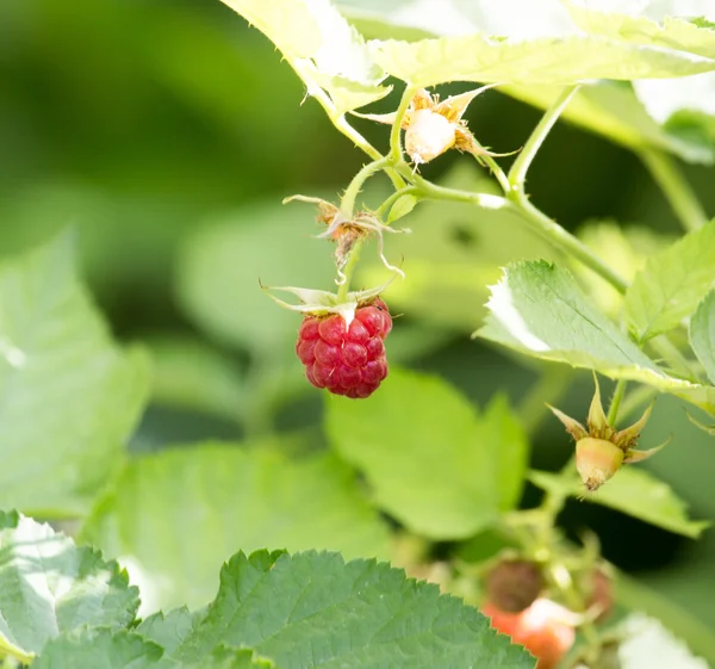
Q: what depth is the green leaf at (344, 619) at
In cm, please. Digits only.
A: 30.5
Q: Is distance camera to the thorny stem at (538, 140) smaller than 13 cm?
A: No.
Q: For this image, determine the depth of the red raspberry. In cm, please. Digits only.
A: 31.1
